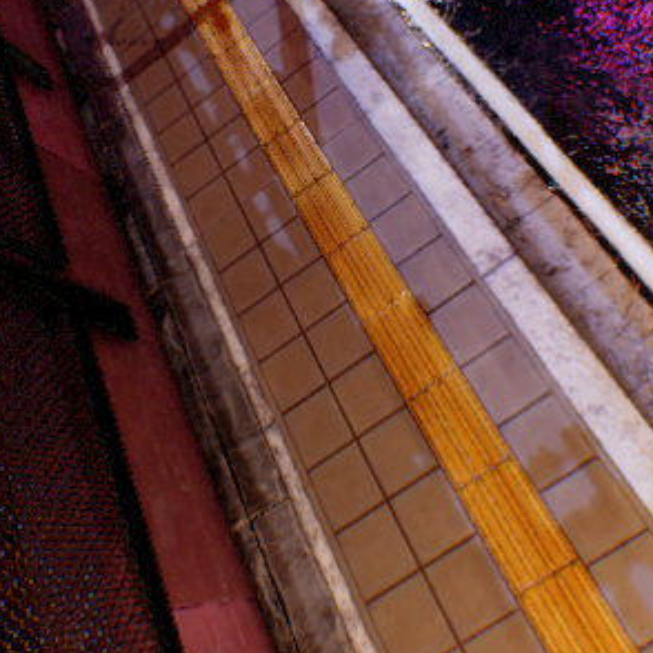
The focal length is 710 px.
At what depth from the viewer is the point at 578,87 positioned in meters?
4.14

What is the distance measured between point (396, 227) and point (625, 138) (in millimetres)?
1411

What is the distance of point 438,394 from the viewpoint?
388cm

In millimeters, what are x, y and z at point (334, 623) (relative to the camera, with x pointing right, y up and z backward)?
(39, -1398, -3847)

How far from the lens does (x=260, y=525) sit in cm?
410

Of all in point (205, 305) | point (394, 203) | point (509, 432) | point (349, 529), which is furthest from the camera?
point (205, 305)

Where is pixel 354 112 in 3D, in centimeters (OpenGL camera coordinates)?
(19, 142, -453)

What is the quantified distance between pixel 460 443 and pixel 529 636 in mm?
850

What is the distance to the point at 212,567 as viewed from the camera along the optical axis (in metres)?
3.80

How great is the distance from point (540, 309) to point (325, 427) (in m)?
1.33

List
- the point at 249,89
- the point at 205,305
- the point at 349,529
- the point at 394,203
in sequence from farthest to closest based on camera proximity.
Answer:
the point at 249,89, the point at 205,305, the point at 394,203, the point at 349,529

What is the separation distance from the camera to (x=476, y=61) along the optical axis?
14.7 feet

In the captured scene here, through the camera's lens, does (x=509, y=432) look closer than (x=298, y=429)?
Yes

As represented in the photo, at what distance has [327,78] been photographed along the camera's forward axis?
4693 millimetres

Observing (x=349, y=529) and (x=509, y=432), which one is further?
(x=349, y=529)

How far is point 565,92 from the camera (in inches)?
164

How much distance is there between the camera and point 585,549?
11.3 ft

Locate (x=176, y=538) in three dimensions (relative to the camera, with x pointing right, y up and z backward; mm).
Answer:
(-714, -968, -3665)

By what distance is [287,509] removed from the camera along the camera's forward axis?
4086 millimetres

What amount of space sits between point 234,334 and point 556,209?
6.81 feet

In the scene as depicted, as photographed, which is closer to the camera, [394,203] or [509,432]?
[509,432]

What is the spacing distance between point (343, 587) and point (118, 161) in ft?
10.9

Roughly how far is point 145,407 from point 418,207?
75.2 inches
